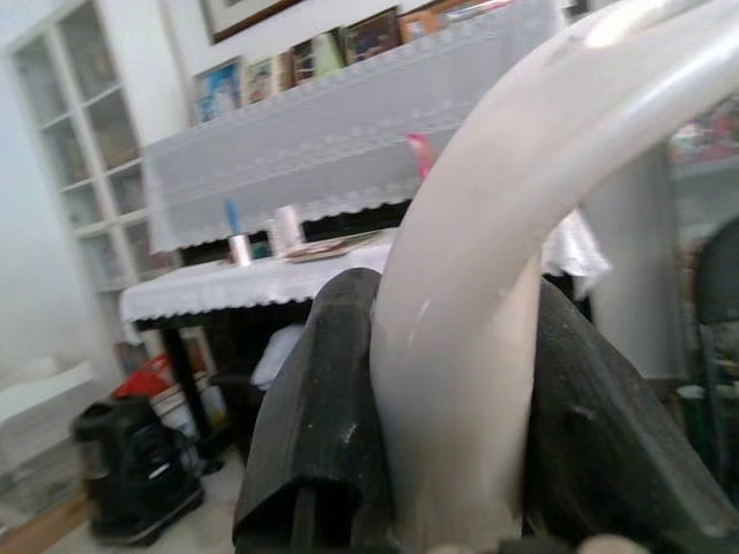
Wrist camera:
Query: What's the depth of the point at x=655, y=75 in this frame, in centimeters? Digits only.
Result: 6.7
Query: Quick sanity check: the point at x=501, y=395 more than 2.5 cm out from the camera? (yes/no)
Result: yes
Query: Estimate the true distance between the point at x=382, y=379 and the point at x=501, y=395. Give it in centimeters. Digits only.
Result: 1.5
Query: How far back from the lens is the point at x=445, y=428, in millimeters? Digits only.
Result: 60
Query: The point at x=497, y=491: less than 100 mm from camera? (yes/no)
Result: yes
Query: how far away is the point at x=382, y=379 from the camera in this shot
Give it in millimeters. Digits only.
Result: 62
